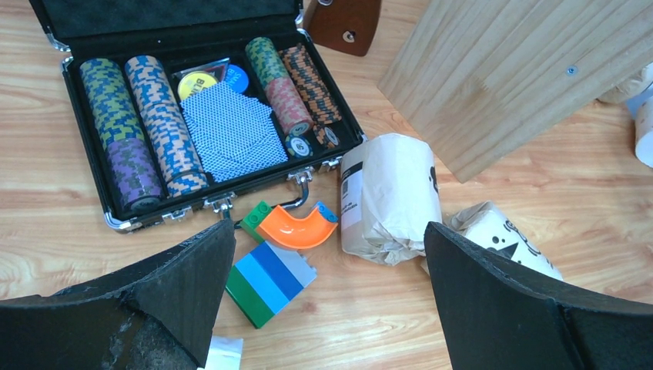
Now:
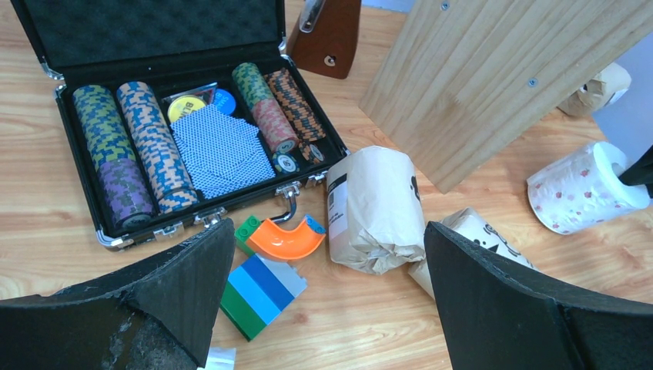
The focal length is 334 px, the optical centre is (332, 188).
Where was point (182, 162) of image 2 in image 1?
[191, 143]
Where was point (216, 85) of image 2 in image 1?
[229, 60]
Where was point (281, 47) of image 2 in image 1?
[298, 20]
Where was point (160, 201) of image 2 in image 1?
[169, 184]
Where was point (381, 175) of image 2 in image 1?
[399, 165]
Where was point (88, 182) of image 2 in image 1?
[96, 162]
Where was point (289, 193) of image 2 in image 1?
[302, 179]
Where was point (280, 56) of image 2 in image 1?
[297, 31]
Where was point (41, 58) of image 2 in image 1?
[47, 28]
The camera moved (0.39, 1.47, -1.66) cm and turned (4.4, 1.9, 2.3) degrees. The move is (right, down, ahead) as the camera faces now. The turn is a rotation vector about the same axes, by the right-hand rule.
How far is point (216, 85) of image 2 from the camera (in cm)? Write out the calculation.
Same point in image 1: (229, 60)
Lens distortion: small
Without the rotation = (229, 60) rotated by (-4.4, -1.9, -2.3) degrees = (215, 92)
Parallax in y = 92 - 85 = 7 px, too small to triangulate
Estimated depth: about 45.6 cm
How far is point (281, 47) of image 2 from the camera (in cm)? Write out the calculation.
Same point in image 1: (298, 20)
Lens distortion: small
Without the rotation = (298, 20) rotated by (-4.4, -1.9, -2.3) degrees = (282, 52)
Parallax in y = 52 - 47 = 5 px, too small to triangulate
Estimated depth: about 50.1 cm
